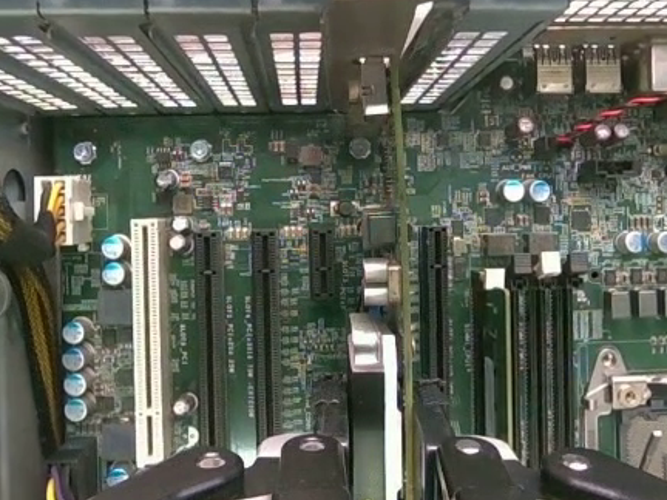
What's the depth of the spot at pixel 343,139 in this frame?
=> I'd say 22.4 cm.
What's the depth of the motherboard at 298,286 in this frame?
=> I'd say 22.5 cm.
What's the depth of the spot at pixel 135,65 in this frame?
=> I'd say 15.2 cm.
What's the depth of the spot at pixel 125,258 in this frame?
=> I'd say 21.9 cm.
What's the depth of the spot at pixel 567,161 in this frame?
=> I'd say 22.7 cm.
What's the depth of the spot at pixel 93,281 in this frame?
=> I'd say 22.1 cm.
